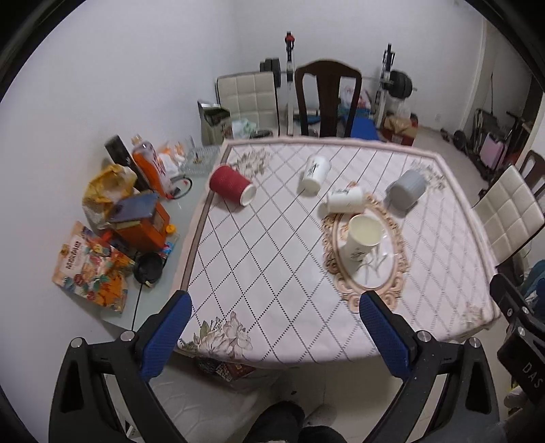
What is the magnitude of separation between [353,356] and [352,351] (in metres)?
0.011

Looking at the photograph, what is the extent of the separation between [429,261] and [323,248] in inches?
11.32

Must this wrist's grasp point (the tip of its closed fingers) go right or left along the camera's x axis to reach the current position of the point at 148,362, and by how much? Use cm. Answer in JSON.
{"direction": "left", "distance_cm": 4.9}

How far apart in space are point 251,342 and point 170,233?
0.357 m

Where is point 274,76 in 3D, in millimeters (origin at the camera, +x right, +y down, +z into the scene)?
(4, -1008, 1103)

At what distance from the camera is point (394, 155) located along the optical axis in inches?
25.50

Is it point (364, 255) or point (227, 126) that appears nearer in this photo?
point (364, 255)

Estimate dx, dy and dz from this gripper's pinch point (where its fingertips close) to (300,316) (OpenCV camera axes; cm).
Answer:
(5.4, 13.5, 25.6)

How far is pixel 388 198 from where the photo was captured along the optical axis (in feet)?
1.758

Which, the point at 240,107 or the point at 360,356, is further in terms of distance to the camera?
the point at 240,107

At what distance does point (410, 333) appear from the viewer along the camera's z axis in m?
0.068

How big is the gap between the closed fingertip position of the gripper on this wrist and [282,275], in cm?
31.7

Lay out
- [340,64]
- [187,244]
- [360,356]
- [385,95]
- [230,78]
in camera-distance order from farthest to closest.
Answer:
1. [385,95]
2. [230,78]
3. [340,64]
4. [187,244]
5. [360,356]

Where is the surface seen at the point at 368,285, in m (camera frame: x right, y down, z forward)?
(0.204, 0.117, 0.408)

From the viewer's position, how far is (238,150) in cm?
70.9

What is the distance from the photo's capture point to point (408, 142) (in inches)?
71.35

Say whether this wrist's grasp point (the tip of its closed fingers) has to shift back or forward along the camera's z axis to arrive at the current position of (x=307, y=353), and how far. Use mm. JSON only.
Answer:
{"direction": "forward", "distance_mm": 212}

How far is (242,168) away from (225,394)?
723 millimetres

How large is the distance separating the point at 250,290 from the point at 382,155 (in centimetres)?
63.6

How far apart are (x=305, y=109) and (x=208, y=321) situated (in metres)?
1.249

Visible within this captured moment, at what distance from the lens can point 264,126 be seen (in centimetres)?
135.4

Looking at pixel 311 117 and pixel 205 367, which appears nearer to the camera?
pixel 205 367

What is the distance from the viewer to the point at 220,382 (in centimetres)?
53.7

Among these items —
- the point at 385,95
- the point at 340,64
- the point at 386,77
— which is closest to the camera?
the point at 340,64

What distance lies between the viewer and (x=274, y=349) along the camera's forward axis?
0.353 meters

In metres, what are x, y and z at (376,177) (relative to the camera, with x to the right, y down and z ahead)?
(0.323, -0.166, 0.586)

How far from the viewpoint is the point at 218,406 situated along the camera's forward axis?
41.3 centimetres
